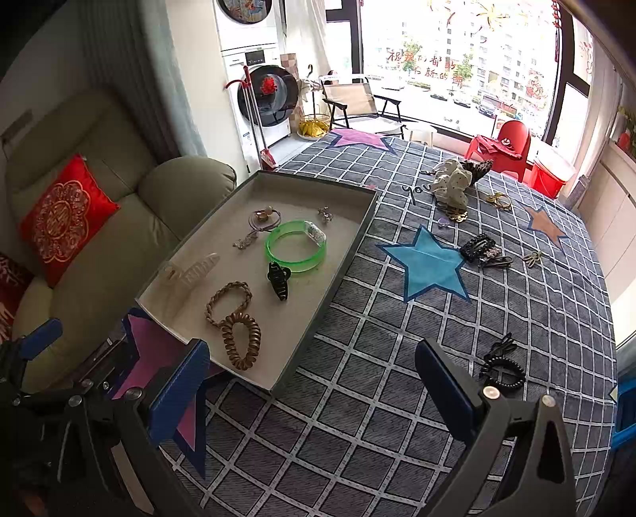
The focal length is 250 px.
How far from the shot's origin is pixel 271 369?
22.0 centimetres

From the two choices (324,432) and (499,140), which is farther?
(499,140)

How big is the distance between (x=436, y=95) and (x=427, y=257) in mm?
2071

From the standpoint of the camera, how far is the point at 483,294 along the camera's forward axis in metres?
0.250

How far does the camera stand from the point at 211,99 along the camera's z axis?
85.0 centimetres

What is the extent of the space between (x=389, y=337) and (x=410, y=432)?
100 mm

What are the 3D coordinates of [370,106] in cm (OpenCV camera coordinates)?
(43.7, -121.3, 146.6)

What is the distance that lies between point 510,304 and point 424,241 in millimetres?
150

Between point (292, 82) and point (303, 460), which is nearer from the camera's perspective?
point (303, 460)

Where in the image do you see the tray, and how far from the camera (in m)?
[338,278], 0.253 m

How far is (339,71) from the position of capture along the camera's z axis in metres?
1.555

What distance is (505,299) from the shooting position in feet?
0.791

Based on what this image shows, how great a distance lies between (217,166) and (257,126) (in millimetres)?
774

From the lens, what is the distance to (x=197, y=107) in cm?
79.9

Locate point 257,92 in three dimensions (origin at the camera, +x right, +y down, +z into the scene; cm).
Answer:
(-37.1, -123.3, 132.9)

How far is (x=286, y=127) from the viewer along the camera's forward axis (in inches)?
72.84

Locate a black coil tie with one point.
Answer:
(501, 368)

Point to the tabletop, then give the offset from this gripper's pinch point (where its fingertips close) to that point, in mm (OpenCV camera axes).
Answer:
(357, 397), offset (41, 78, 70)

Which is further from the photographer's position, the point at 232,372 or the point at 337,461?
the point at 232,372

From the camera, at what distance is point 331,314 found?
0.255 metres
